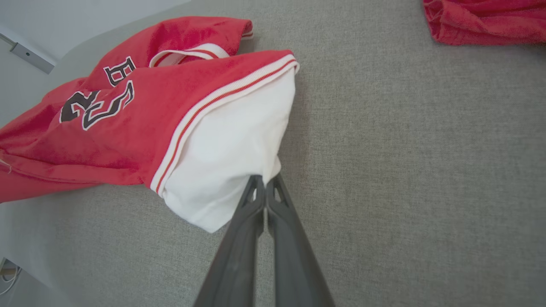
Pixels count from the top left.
[INFO] farther from lens, pixel 179,185 or pixel 340,52: pixel 340,52
[INFO] depth of pixel 173,287: 16.1 cm
[INFO] more distant of pixel 132,37 / pixel 439,270: pixel 132,37
[INFO] point-to-point distance pixel 179,185–pixel 439,270: 15.9 cm
[INFO] camera range to pixel 143,175: 18.7 cm
[INFO] pixel 280,47 depth value: 20.3 cm
